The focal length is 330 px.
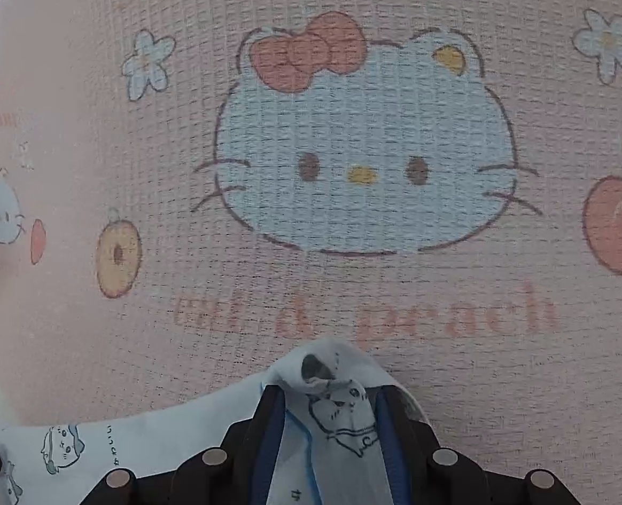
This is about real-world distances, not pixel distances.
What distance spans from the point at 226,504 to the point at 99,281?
0.28 metres

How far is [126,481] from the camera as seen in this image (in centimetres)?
5.7

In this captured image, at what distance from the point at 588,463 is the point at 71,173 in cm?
45.3

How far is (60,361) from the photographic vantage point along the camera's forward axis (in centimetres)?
23.9

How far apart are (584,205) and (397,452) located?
0.796 feet

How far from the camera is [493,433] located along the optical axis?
0.424 feet

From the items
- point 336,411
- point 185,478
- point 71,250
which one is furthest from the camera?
point 71,250

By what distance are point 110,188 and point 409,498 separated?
30.9cm

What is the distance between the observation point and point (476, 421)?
137 millimetres

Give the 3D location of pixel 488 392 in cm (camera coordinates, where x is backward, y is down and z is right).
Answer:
(-14.5, 7.1, 9.5)

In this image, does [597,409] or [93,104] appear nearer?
[597,409]

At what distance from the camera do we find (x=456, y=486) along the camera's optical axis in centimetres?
5.4

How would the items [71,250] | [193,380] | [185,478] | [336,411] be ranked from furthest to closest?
[71,250] → [193,380] → [336,411] → [185,478]

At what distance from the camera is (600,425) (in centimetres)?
10.8

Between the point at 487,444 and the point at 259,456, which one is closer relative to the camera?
the point at 259,456

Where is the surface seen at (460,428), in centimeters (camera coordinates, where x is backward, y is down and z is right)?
(-13.7, 8.7, 7.6)

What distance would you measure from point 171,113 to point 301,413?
244 millimetres

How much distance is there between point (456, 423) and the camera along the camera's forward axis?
0.457ft

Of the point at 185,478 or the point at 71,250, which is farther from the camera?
the point at 71,250

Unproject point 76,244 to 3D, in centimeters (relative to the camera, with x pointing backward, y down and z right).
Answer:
(-27.4, -1.9, -23.9)

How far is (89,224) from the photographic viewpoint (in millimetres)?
267

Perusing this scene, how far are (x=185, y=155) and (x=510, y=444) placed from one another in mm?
293

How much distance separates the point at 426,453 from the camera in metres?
0.07
